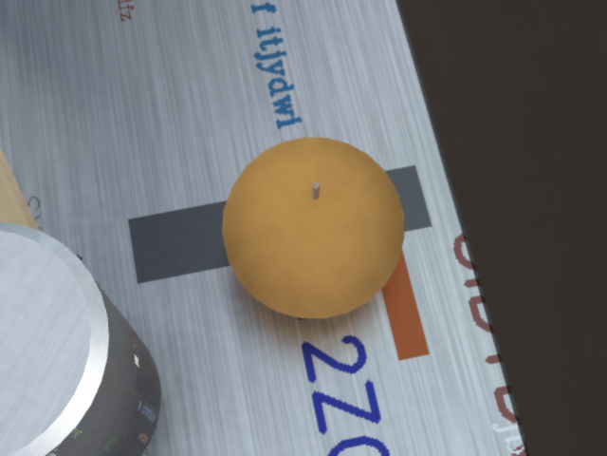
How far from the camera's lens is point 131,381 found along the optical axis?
0.274m

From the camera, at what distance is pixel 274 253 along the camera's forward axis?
30.1 cm

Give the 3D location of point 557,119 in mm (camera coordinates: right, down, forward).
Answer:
(179, -77, 606)

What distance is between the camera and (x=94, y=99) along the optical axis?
38.5cm

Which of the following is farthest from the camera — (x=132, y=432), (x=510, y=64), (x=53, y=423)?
(x=510, y=64)

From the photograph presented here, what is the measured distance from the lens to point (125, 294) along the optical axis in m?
0.354

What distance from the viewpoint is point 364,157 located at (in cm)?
31.8

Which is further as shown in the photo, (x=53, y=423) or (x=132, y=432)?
(x=132, y=432)

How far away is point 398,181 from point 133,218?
115mm

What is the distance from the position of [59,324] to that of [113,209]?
0.443ft

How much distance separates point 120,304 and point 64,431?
0.125 meters

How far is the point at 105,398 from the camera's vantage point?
0.246 metres

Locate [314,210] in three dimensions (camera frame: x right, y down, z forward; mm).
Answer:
(4, -6, 299)

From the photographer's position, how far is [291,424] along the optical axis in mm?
337

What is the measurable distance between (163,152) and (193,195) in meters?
0.025

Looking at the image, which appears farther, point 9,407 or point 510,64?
point 510,64

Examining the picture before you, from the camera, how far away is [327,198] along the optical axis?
0.985 ft

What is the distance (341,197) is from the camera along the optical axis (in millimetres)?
301

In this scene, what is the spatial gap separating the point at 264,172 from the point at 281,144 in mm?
17

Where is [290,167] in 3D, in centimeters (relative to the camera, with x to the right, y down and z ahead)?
(-0.5, -2.1, 30.6)

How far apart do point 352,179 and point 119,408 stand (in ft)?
0.367

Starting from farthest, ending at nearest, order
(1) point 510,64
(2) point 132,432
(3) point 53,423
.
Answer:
(1) point 510,64, (2) point 132,432, (3) point 53,423
